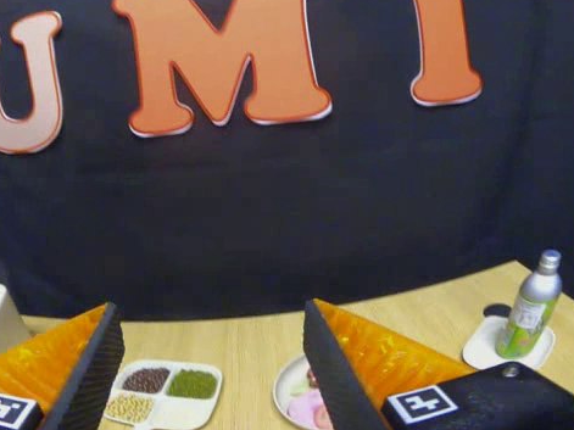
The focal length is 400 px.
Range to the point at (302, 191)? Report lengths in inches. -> Approximately 29.3 inches.
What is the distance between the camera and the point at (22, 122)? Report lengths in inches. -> Approximately 26.4 inches.
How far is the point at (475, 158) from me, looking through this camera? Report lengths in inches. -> Approximately 29.6 inches.
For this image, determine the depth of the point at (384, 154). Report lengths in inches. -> Approximately 28.6 inches.
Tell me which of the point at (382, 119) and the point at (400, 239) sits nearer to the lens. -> The point at (382, 119).
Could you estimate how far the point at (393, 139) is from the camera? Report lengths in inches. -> Approximately 28.2 inches.
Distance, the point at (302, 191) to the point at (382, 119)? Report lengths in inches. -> Approximately 8.3 inches.
